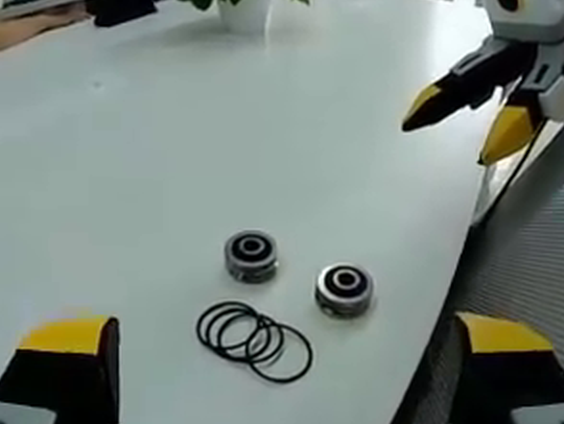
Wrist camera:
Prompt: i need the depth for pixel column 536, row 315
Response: 22.6 cm.

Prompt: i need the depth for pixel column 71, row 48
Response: 82.3 cm.

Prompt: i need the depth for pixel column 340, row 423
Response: 22.2 cm.

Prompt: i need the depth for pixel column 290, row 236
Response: 35.5 cm.

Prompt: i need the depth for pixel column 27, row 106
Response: 56.5 cm.

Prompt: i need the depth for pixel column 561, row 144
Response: 28.9 cm.

